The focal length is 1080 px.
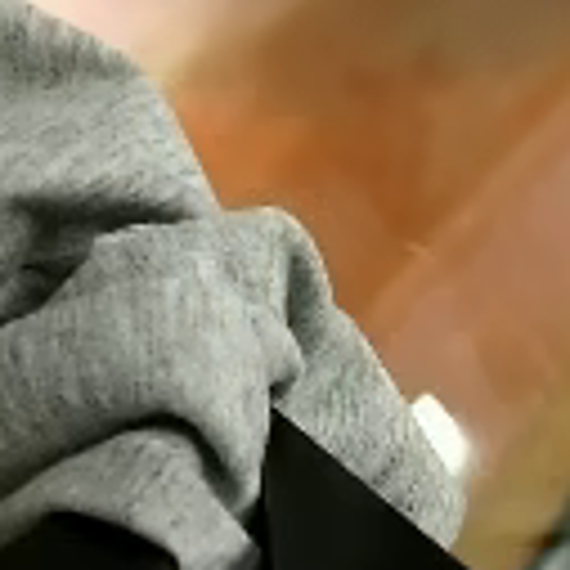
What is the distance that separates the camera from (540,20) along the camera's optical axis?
0.420 metres

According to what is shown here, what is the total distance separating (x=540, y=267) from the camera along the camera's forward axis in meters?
0.431

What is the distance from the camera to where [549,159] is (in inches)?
16.87

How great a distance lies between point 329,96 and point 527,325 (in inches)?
5.16

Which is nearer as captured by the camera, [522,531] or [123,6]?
[123,6]

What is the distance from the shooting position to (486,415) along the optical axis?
16.52 inches

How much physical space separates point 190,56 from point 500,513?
22.0 cm

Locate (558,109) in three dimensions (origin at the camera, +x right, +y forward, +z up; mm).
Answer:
(107, 429, 69)

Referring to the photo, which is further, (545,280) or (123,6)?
(545,280)

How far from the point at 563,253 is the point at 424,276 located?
7.6cm

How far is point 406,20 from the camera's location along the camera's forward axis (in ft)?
1.245

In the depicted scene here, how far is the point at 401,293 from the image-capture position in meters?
0.389

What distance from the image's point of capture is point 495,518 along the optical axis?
427mm

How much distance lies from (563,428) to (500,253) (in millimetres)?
83

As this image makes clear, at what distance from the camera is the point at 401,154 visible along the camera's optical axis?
383mm

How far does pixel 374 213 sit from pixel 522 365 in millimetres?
98

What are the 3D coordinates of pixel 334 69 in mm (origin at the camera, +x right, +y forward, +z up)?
(16, 362, 72)

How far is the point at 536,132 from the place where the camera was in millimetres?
423

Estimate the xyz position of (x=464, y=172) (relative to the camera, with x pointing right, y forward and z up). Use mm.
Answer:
(66, 402, 42)

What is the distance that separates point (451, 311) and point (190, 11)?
151mm

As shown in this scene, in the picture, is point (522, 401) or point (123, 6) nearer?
point (123, 6)
